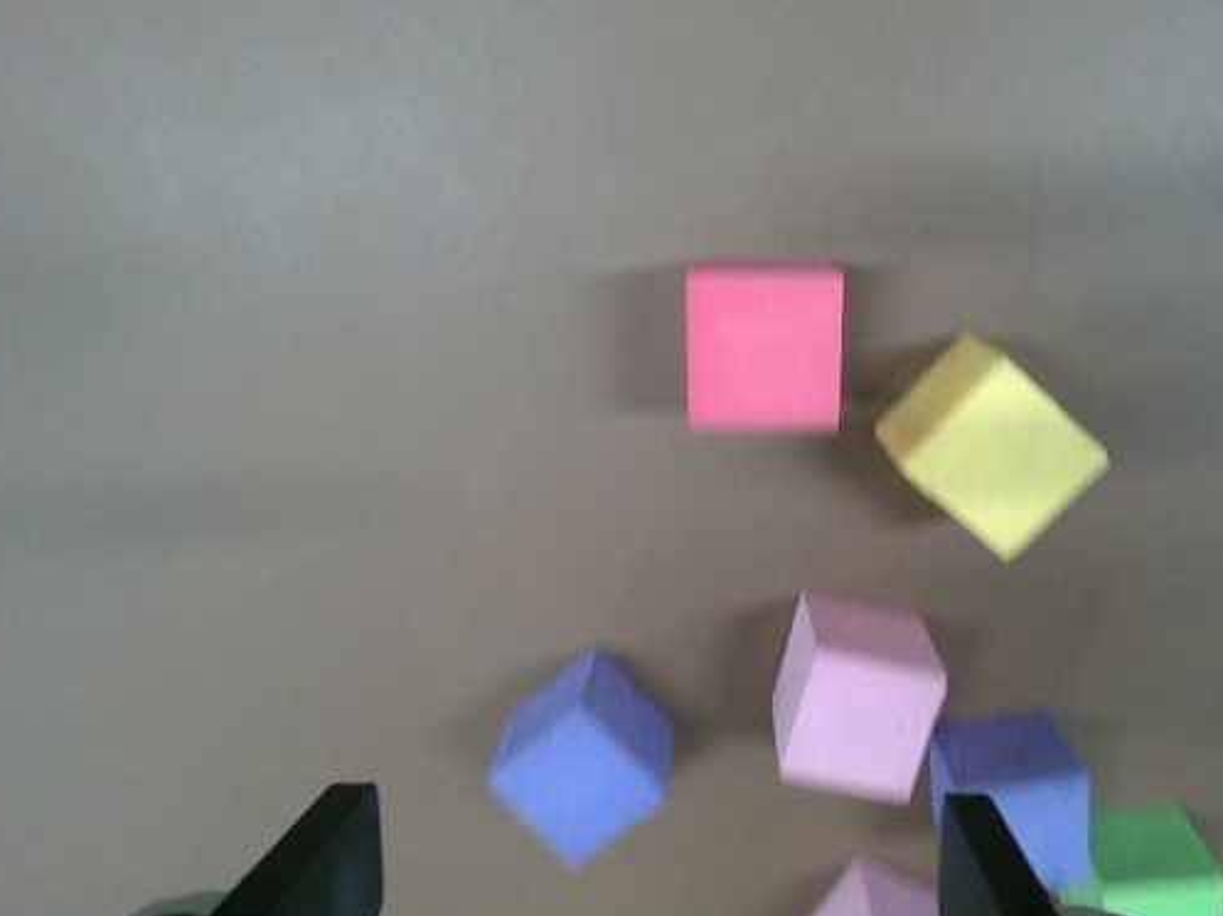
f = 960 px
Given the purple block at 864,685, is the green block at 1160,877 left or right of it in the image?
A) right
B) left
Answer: A
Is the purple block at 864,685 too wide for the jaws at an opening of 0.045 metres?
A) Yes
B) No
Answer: A
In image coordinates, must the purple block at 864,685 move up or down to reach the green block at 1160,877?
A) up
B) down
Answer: B
